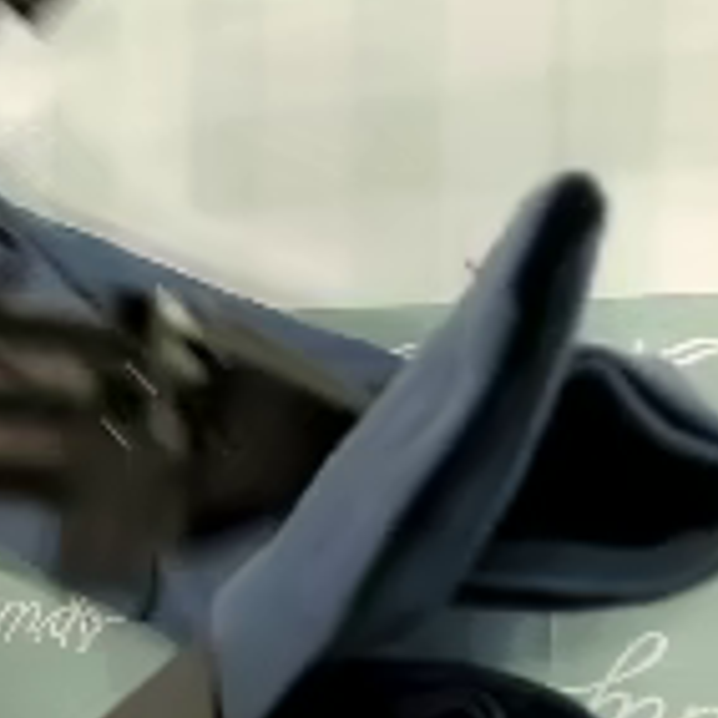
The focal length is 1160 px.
true distance the spot at pixel (462,639) to the spot at pixel (614,290) - 5 inches
true distance the spot at pixel (487,63) to the spot at pixel (346,184) - 3 inches
true distance the spot at pixel (366,214) to the spot at pixel (695,447) - 6 inches
sensor-to-spot at pixel (427,159) distance - 17 inches
depth reading for the spot at pixel (462,639) - 16 inches
depth to the spot at pixel (614,290) - 16 inches
estimated depth of the spot at pixel (366,214) - 18 inches
the spot at pixel (346,184) depth estimate - 18 inches
